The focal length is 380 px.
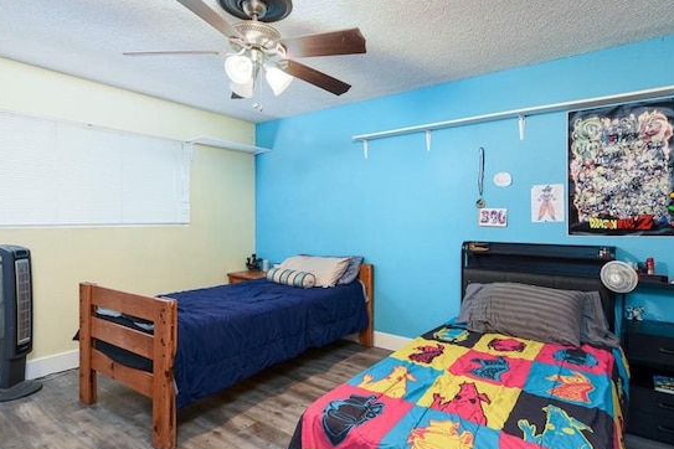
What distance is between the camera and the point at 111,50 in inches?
107

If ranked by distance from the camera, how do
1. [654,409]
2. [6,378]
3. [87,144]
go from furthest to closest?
1. [87,144]
2. [6,378]
3. [654,409]

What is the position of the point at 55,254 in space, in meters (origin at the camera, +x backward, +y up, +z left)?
(-3.20, -0.25, 2.36)

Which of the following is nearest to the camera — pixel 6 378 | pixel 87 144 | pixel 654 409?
pixel 654 409

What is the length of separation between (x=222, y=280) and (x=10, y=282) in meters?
2.05

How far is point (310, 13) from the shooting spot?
219 cm

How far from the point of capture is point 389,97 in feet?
12.2

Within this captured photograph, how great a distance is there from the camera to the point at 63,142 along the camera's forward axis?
3.24m

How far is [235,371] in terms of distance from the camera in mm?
2522

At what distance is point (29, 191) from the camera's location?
10.0 ft

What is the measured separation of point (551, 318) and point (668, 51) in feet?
6.27

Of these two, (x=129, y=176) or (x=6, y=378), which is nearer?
(x=6, y=378)

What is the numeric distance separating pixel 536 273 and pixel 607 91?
139 cm

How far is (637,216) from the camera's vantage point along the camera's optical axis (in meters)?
2.54

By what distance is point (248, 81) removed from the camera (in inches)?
78.6

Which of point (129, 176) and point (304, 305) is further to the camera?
point (129, 176)

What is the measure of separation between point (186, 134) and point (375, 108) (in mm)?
2059

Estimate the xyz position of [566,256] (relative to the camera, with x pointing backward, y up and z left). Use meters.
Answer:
(-2.73, -0.23, -1.66)

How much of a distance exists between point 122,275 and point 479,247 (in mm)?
3261

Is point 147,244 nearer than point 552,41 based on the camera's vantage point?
No

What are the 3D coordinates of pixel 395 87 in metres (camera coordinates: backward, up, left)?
(-3.48, 1.27, -0.54)

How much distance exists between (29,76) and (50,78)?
0.14 metres

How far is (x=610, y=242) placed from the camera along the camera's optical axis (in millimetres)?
2645
